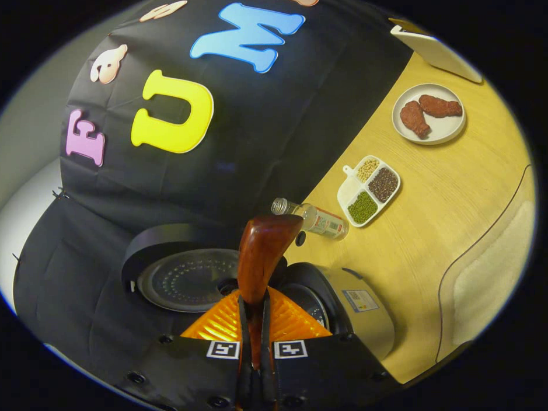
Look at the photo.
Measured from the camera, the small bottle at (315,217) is 406 mm away.
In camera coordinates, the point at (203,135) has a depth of 583 mm.
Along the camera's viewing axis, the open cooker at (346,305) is 191 mm out.
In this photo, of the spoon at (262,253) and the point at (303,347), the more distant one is the spoon at (262,253).
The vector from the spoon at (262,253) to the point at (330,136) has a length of 633 mm.
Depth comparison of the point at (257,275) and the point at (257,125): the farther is the point at (257,125).
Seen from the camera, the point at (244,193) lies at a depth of 723 mm.
